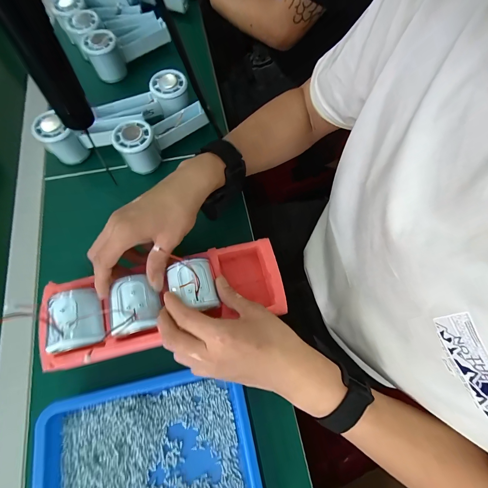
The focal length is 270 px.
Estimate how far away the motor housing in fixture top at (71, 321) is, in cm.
28.4
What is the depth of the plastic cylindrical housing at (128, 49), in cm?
49.3
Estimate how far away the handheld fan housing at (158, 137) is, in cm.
41.5
